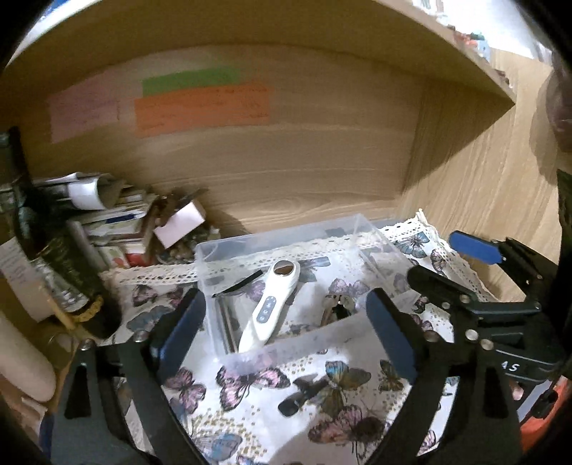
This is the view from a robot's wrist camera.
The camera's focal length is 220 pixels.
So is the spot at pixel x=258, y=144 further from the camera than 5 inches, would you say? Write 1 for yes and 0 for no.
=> 1
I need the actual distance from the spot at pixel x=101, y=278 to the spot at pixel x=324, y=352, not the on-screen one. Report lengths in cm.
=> 30.6 centimetres
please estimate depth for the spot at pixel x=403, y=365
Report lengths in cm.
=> 6.5 centimetres
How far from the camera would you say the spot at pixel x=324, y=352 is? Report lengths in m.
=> 0.228 metres
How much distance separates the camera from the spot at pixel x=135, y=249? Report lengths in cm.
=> 23.9 centimetres
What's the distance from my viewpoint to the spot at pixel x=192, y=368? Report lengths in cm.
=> 19.5 centimetres
